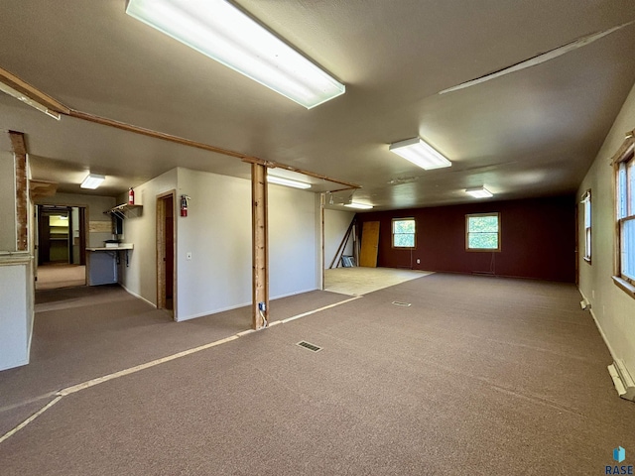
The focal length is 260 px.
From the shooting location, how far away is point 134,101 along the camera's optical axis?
6.93 feet

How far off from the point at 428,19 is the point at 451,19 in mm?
121

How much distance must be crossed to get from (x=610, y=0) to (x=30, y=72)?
3291 millimetres

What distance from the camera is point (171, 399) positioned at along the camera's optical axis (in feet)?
6.91

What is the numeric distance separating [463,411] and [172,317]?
416 centimetres

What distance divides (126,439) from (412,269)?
32.3 ft

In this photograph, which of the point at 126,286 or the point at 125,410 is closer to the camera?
the point at 125,410

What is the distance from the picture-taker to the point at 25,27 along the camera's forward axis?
1.35 meters

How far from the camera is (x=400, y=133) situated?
2.84 metres

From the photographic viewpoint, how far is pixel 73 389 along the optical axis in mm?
2266

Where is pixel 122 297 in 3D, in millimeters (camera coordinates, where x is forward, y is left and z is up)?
(5816, 4312, -1306)

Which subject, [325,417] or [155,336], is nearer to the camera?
[325,417]

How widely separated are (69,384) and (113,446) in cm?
117

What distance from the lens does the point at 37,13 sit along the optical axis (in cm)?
127

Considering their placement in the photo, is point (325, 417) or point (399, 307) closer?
point (325, 417)

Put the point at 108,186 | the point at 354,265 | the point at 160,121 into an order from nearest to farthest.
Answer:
1. the point at 160,121
2. the point at 108,186
3. the point at 354,265

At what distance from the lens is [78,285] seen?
6.98 meters

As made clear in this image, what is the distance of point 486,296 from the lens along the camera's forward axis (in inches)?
226

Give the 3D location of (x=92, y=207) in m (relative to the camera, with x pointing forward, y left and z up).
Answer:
(6.95, 5.94, 0.80)

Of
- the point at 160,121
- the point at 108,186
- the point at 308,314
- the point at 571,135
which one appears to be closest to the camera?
the point at 160,121

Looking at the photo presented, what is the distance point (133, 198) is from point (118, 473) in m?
5.63

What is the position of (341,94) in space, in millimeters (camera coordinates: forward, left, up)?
(2010, -186, 1096)

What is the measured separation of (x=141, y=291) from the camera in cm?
563
